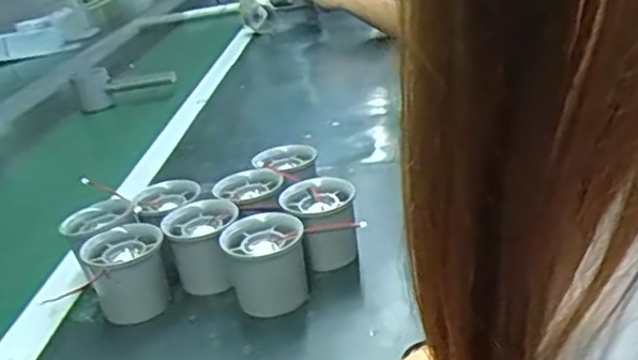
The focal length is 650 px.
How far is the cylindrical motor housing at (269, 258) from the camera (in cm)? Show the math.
Endpoints: (264, 212), (263, 318)
True span ≈ 7.2 cm
Apparent span = sqrt((264 - 263)^2 + (318 - 212)^2) = 106 px
Distance = focal length * true span / apparent span = 650 * 7.2 / 106 = 44.2 cm
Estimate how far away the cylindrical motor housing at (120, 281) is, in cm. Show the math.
Endpoints: (126, 224), (125, 325)
True span ≈ 7.1 cm
Apparent span = sqrt((126 - 125)^2 + (325 - 224)^2) = 101 px
Distance = focal length * true span / apparent span = 650 * 7.1 / 101 = 45.7 cm
